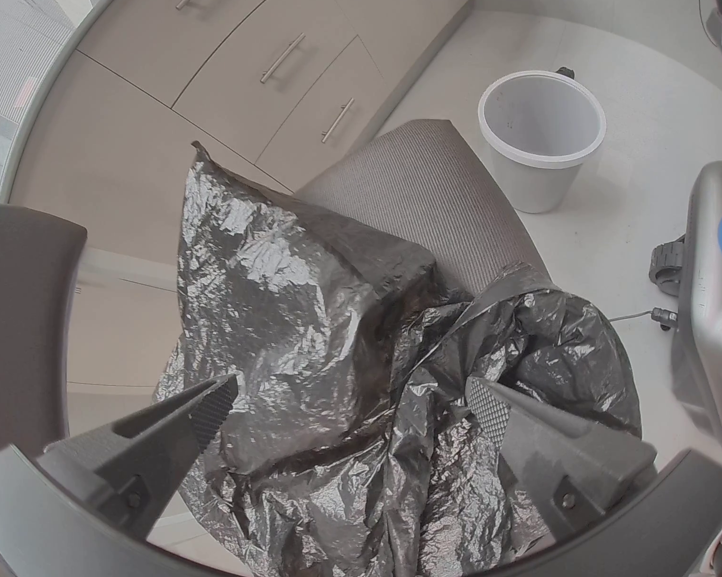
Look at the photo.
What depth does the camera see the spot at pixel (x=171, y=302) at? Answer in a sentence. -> The estimated depth of the spot at pixel (x=171, y=302) from the camera is 20.8 inches.
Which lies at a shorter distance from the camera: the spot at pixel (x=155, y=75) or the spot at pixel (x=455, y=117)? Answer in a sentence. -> Of the spot at pixel (x=155, y=75) and the spot at pixel (x=455, y=117), the lower depth value goes to the spot at pixel (x=155, y=75).
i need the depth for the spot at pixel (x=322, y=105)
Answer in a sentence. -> The spot at pixel (x=322, y=105) has a depth from the camera of 20.2 inches.
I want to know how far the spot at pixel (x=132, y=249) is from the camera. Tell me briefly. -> The spot at pixel (x=132, y=249) sits 15.3 inches from the camera.
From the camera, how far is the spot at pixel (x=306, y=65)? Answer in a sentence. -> The image puts the spot at pixel (x=306, y=65) at a depth of 16.3 inches.
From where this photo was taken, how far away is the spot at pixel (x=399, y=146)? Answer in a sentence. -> The image puts the spot at pixel (x=399, y=146) at a depth of 7.7 inches.
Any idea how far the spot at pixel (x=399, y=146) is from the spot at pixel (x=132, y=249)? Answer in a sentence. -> Between the spot at pixel (x=399, y=146) and the spot at pixel (x=132, y=249), the distance is 21.9 inches.
